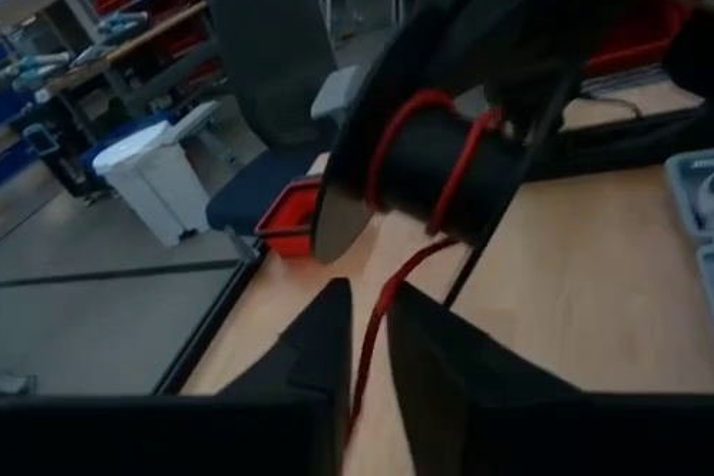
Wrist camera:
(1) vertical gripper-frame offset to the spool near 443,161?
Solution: 3.4 centimeters up
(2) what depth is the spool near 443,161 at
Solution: 9.8 centimeters
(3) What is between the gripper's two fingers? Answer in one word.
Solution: Cord
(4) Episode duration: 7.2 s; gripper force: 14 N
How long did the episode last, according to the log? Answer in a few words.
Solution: 7.2 s
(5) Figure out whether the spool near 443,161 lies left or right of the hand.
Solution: right
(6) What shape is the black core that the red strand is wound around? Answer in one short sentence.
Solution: It is a cylinder.
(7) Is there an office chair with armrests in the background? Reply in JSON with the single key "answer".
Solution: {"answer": "yes"}
